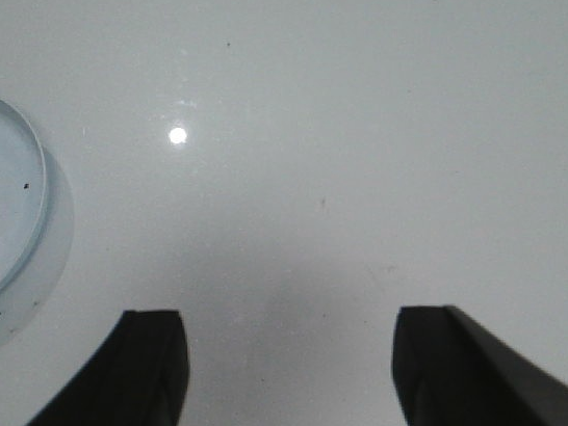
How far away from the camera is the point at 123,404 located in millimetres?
81

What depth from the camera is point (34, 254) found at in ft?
1.149

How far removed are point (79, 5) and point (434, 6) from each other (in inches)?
11.27

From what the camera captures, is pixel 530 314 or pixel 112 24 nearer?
pixel 530 314

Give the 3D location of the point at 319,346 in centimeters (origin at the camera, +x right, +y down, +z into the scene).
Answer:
(2.2, 8.2, 31.7)

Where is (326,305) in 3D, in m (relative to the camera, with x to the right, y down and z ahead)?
(0.027, 0.059, 0.325)

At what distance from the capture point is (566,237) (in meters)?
0.329

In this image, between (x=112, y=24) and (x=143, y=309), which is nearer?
(x=143, y=309)

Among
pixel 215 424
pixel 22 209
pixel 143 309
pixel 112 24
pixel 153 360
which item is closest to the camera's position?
pixel 153 360

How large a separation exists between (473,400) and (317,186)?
27.3 centimetres

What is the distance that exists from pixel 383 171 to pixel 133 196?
175 mm

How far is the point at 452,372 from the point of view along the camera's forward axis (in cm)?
9.0

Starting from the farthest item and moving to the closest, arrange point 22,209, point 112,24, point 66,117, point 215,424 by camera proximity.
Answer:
point 112,24 → point 66,117 → point 22,209 → point 215,424

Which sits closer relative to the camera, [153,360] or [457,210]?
[153,360]

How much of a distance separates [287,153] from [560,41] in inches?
8.48

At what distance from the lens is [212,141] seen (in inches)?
14.58

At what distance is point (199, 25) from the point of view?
16.04 inches

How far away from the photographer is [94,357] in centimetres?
9.2

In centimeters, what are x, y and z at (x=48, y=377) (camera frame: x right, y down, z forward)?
(-14.7, 10.3, 32.2)

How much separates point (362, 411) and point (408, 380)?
0.222 m

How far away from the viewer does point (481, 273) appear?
1.065 ft

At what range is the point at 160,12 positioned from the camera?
415 millimetres

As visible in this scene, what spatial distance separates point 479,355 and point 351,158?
276 mm
